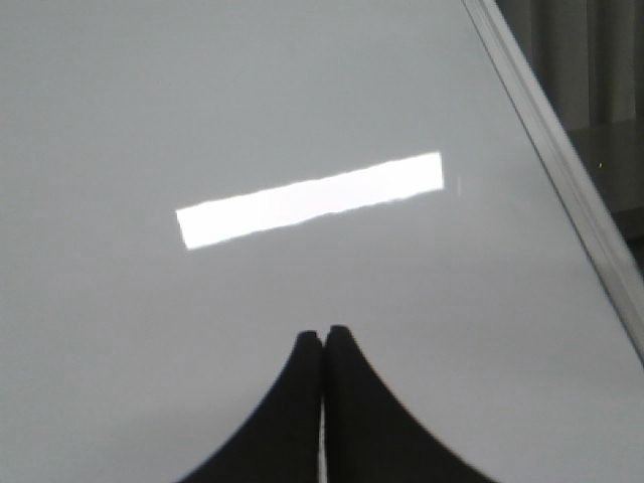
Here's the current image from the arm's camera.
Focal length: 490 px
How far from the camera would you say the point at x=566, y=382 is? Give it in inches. 9.6 inches.
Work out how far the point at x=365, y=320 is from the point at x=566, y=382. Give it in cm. 10.2 centimetres.
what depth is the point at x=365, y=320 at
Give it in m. 0.255 metres.
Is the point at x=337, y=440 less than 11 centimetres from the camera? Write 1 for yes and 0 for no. 1
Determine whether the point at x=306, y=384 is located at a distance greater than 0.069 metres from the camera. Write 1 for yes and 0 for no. 1
